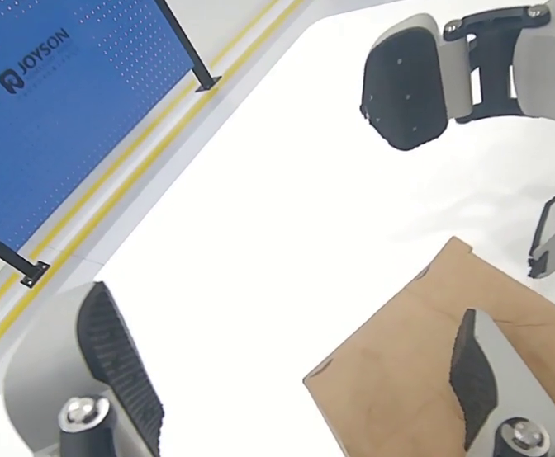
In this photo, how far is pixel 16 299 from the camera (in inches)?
72.51

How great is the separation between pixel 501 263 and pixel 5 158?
6.728 ft

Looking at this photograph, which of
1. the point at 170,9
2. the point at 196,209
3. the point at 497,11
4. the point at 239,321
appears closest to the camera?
the point at 497,11

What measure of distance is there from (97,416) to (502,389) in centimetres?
8.9

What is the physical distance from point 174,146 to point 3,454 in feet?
6.500

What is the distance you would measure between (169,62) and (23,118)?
2.757 ft

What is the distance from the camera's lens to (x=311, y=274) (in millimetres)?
294

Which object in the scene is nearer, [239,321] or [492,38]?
[492,38]

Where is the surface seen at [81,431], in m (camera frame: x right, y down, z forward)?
(-0.040, 0.040, 0.074)

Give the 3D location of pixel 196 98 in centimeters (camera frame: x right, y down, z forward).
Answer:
(-46.0, -74.1, 244.6)

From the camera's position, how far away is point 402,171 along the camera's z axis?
0.324 m

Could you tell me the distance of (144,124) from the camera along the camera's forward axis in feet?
7.537

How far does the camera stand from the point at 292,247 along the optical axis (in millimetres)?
322

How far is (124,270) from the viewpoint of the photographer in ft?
1.346

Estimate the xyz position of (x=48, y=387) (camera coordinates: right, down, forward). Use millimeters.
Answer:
(-51, 35, 84)

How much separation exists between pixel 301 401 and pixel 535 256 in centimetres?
16.2

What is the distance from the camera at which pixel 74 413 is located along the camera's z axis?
0.078 m

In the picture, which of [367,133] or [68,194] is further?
[68,194]

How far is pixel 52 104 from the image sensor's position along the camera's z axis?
1916 mm

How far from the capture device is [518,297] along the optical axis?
0.421 feet

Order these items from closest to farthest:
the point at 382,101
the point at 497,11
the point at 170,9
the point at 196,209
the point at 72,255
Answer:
1. the point at 497,11
2. the point at 382,101
3. the point at 196,209
4. the point at 72,255
5. the point at 170,9

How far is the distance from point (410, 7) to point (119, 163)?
195.6 centimetres

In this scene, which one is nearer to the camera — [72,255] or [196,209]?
[196,209]
